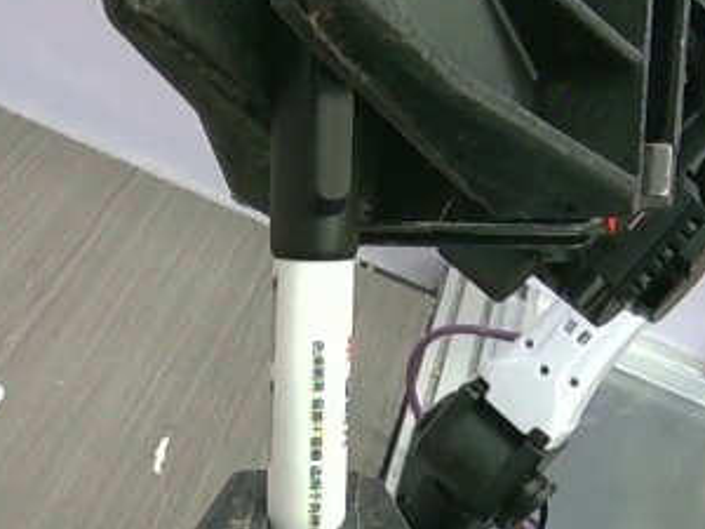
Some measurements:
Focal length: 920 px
The image puts the black cap @ (313, 170) at a depth of 11.0 centimeters.
Between point (71, 356) and point (621, 116), the greater distance from the camera belongs to point (71, 356).
Of point (574, 440) and point (489, 15), the more remote from the camera is point (574, 440).
Point (548, 222) is at a depth of 14.4 centimeters.
Checking point (97, 149) against point (81, 271), the one with less depth is point (81, 271).
The vector from the black cap @ (313, 170) to point (71, 356) has a length of 60.5 centimeters.
The segment joining point (574, 440) and point (489, 15) has a length of 69.3 centimeters.
